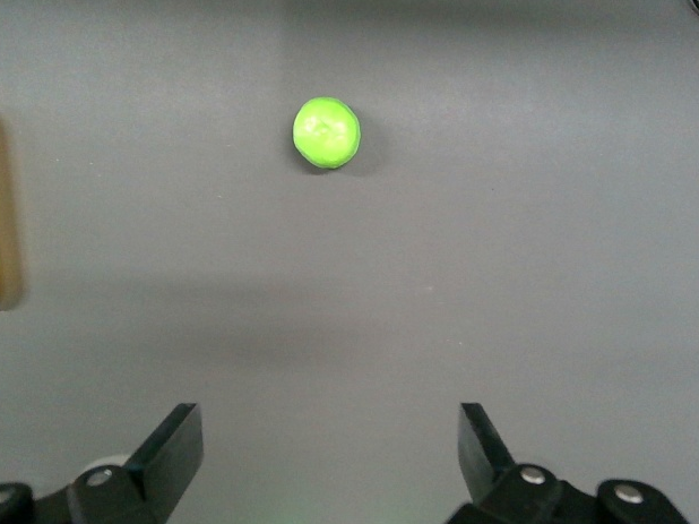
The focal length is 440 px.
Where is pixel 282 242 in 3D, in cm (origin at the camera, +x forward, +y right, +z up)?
(55.9, -8.6, 2.5)

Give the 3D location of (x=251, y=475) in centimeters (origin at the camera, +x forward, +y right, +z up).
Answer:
(63.5, -14.3, -31.3)

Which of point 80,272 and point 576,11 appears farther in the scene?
point 80,272

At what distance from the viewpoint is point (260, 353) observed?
593 millimetres

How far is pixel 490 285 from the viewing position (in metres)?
0.56

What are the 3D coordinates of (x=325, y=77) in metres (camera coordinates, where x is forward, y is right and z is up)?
(0.515, -0.029, 0.217)

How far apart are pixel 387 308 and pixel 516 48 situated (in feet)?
1.14

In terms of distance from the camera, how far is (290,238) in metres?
0.56

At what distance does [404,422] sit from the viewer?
60.8cm

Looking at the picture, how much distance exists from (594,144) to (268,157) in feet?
1.29

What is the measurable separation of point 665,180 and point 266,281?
51.1cm

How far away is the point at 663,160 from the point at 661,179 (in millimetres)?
23

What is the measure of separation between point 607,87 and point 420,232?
0.28 meters

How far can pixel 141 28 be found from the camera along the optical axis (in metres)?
0.51

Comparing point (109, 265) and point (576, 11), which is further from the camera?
point (109, 265)

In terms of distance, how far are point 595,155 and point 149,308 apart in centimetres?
59.8

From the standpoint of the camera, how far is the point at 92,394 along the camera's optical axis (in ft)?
2.01

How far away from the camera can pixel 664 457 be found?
0.61 meters

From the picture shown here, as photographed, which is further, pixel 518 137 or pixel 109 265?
pixel 109 265

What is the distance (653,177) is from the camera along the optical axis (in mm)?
528

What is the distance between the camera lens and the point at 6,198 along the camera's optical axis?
1.831 ft
